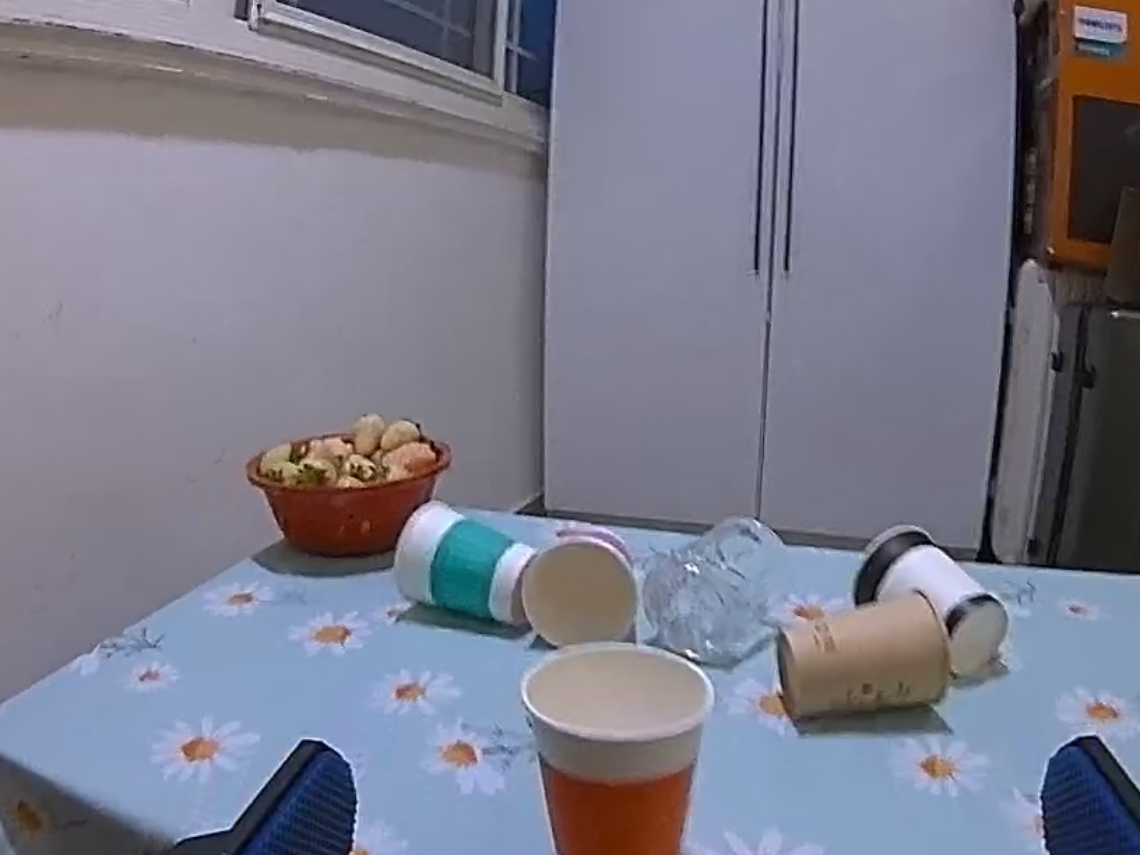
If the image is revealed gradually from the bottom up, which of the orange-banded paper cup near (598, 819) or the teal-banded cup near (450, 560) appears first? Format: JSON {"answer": "the orange-banded paper cup"}
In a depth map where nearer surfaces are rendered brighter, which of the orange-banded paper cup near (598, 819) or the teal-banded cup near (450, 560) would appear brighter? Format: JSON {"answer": "the orange-banded paper cup"}
